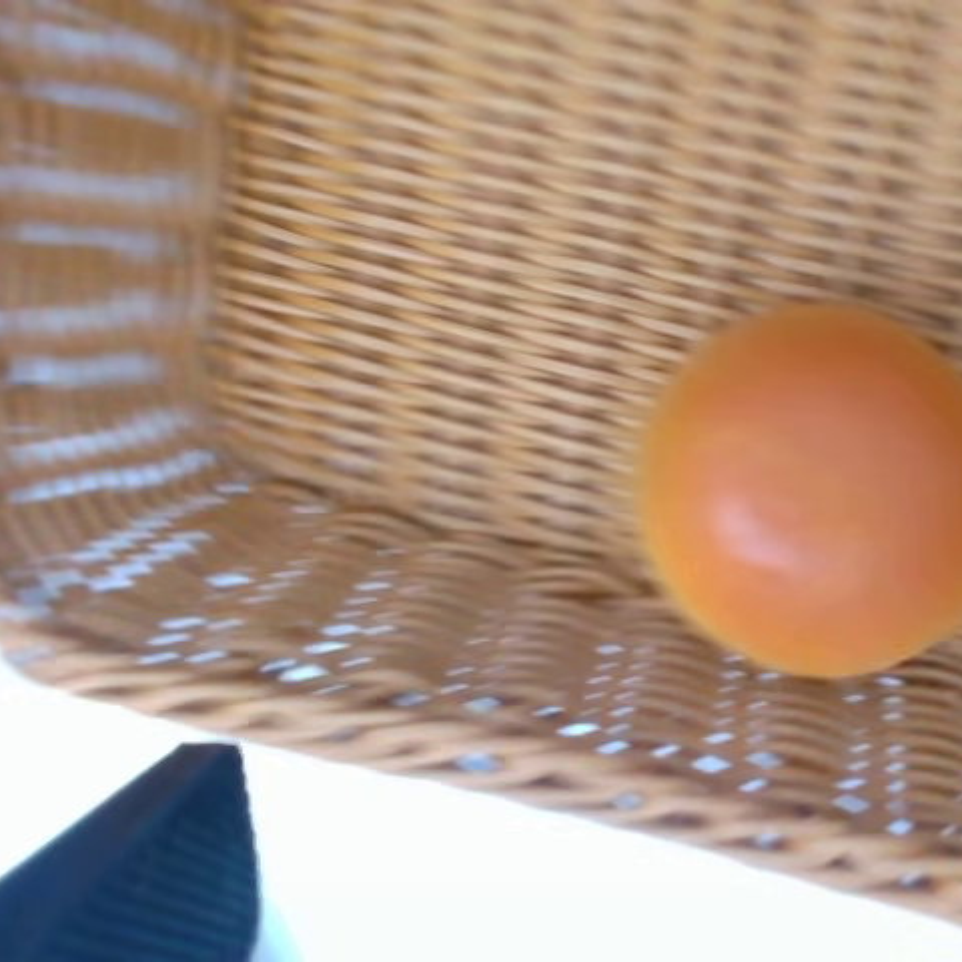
**How big is the gap between the gripper tips and the orange at (826,475)? No need to be exact.**
Approx. 0.10m.

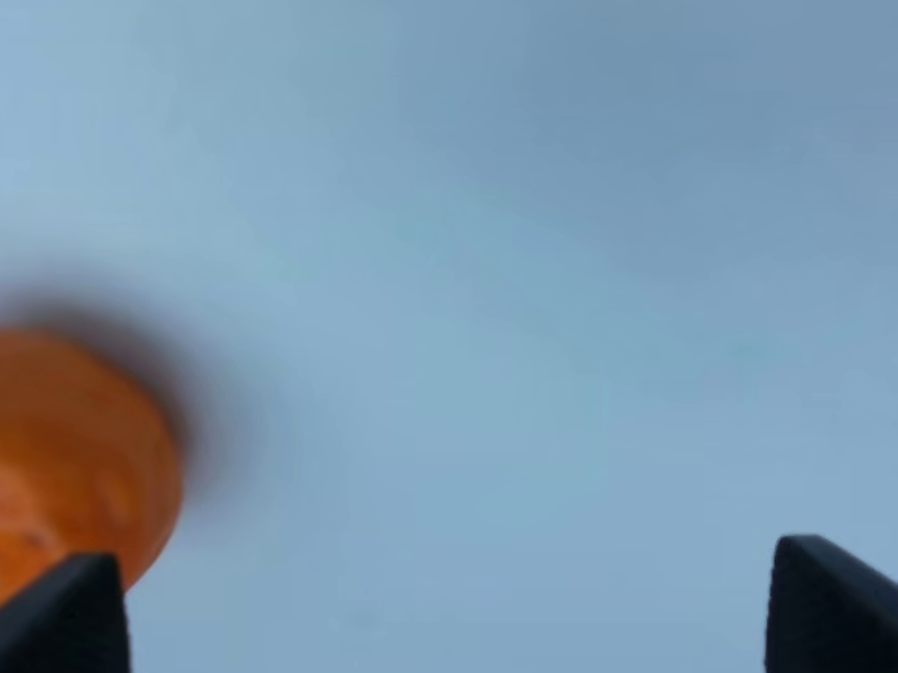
**How big is the gap between the gripper tips and the orange at (59,461)? No need to be exact.**
Approx. 0.11m.

